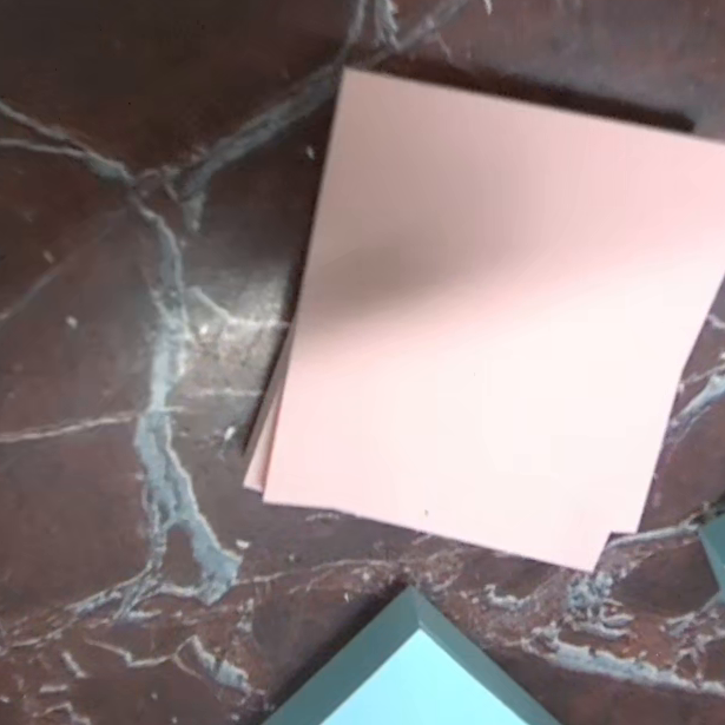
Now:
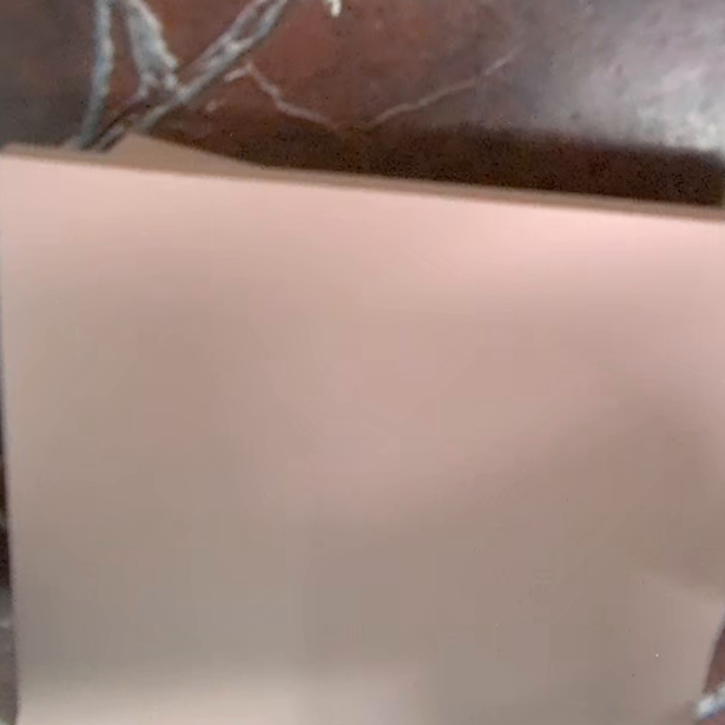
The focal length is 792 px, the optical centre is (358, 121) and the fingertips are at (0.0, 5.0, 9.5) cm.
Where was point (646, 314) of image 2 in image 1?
[666, 190]
